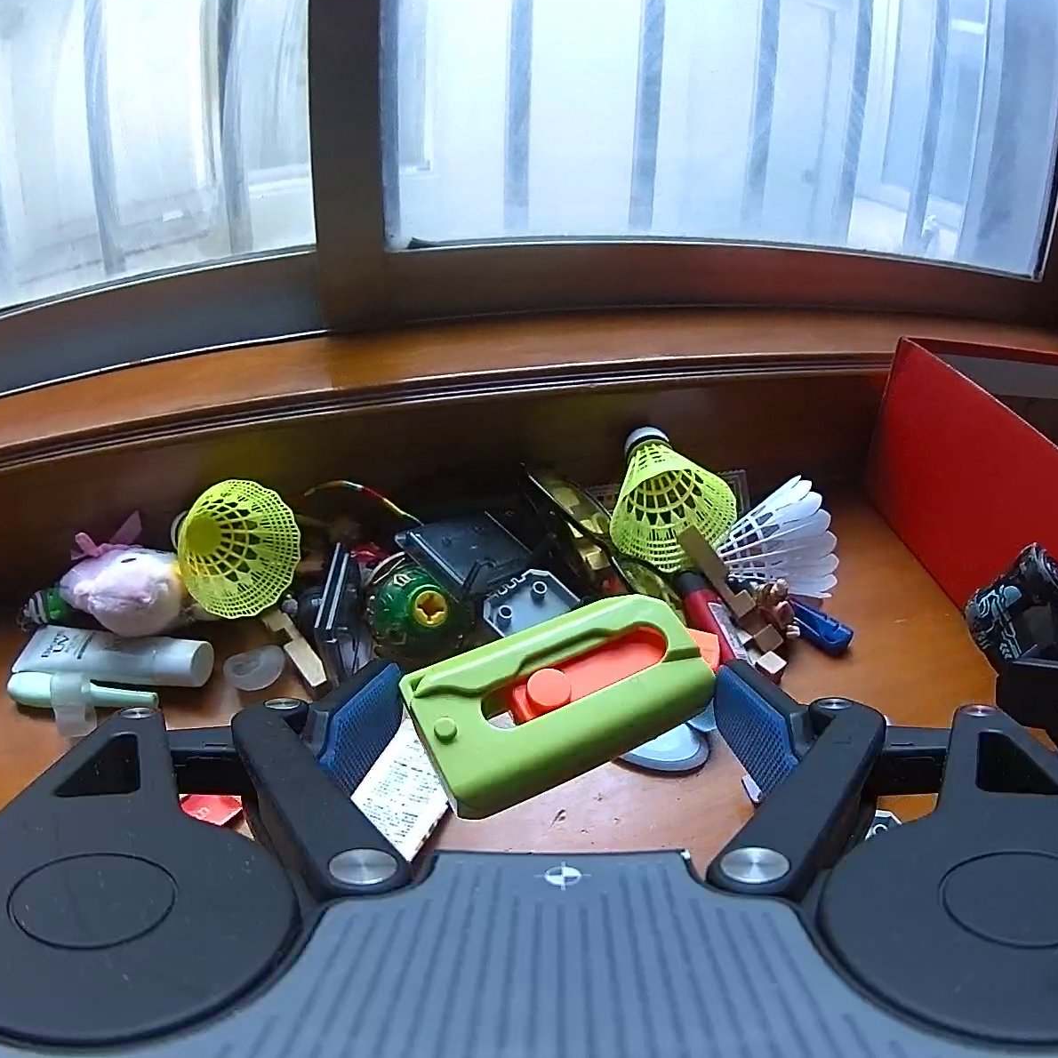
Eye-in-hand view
Carrying the yellow shuttlecock located at (669, 493) to the cardboard box located at (999, 450) means a horizontal move to the right in the frame.
Going from the wooden windowsill located at (609, 349) to the white shuttlecock located at (787, 541) in camera left/right, up/down and forward/back terms: 3.4 inches to the right, 4.3 inches down and 2.0 inches back.
